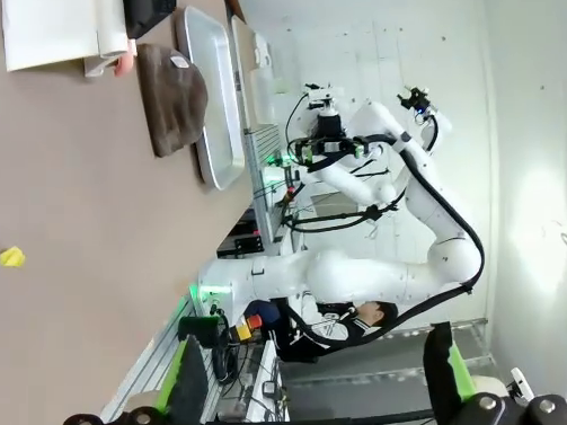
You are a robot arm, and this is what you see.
Compute the depth of the spot at (200, 29) in camera coordinates. Use mm. Answer: It's 801 mm away.
How far away does the spot at (160, 73) sit from the point where this was shot, in mm? Answer: About 562 mm from the camera.
Given the spot at (464, 386) and the spot at (365, 355), return the one farther from the camera. Answer: I think the spot at (365, 355).
Let me know the depth of the spot at (436, 51). Use mm. Answer: Around 3389 mm.
What's the distance to the spot at (432, 19) from the camera position, in mm? Answer: Close to 3305 mm.
How far does the camera sit from the spot at (538, 408), in mm? Answer: Approximately 83 mm.
Report the point-to-point distance between the spot at (160, 73) and the spot at (200, 29). Use mm. Answer: Approximately 301 mm.
